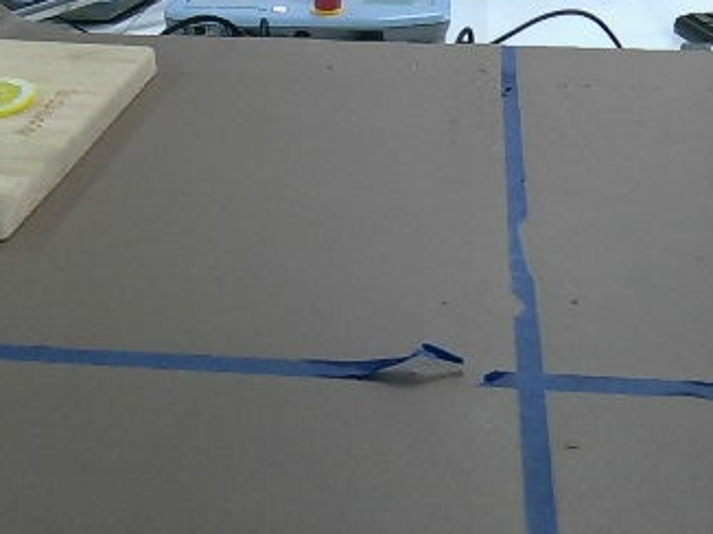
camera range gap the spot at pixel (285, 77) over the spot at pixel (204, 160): 4.4 inches.
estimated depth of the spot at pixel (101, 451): 13.6 inches.
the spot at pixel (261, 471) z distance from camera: 13.2 inches.
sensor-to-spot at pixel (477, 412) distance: 14.3 inches.
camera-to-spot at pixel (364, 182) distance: 20.9 inches.
